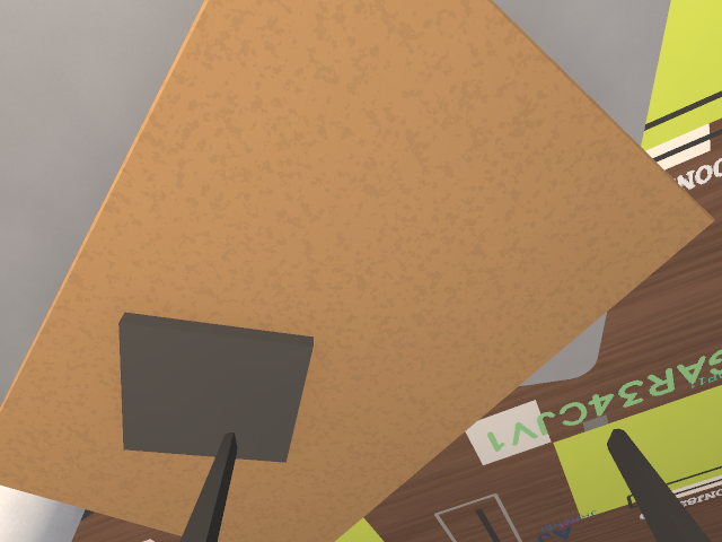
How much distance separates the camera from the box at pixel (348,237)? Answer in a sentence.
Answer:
Relative to the camera, the box at pixel (348,237) sits at a depth of 13.5 centimeters.
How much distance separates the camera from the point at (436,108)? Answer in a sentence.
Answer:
Relative to the camera, the point at (436,108) sits at a depth of 11.8 centimeters.
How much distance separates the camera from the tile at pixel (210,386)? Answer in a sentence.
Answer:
Relative to the camera, the tile at pixel (210,386) sits at a depth of 15.5 centimeters.
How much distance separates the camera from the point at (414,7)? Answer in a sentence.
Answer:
Relative to the camera, the point at (414,7) sits at a depth of 10.6 centimeters.
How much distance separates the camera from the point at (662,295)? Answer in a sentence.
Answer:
Relative to the camera, the point at (662,295) sits at a depth of 26.8 centimeters.
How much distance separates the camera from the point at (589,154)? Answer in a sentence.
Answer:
Relative to the camera, the point at (589,154) sits at a depth of 12.8 centimeters.
